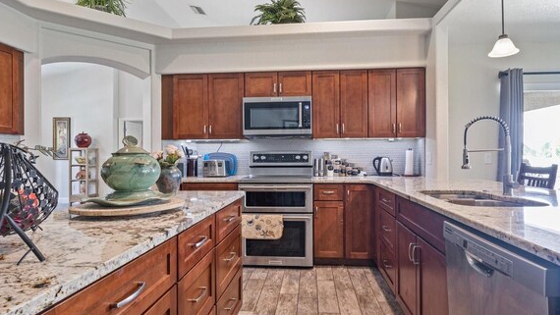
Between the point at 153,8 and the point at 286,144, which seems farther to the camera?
the point at 153,8

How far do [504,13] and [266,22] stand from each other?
239 cm

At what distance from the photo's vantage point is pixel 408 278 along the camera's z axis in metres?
1.87

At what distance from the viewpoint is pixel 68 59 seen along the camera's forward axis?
320cm

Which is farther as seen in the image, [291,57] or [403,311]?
[291,57]

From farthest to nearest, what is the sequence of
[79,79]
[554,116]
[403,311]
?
[79,79]
[554,116]
[403,311]

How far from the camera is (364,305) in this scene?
7.47ft

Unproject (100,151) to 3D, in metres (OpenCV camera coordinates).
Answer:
(-4.02, -0.13, 6.82)

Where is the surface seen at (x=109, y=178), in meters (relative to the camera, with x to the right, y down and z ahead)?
(-0.68, 0.08, 1.21)

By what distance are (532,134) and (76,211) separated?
459cm

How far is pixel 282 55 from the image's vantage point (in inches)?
136

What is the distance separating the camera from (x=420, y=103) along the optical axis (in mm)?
3301

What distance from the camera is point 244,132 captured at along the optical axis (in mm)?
3411

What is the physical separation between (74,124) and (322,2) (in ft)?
20.5

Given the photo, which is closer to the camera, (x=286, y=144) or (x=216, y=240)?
(x=216, y=240)

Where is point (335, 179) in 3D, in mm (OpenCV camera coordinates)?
(592, 229, 3152)

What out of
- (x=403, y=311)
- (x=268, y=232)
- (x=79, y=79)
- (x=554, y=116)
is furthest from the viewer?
(x=79, y=79)

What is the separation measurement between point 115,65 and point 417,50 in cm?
341

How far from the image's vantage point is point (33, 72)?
2937 mm

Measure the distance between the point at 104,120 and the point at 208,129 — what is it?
4522 mm

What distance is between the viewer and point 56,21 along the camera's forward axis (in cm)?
298

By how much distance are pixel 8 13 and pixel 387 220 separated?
3748 mm

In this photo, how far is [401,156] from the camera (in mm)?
3611
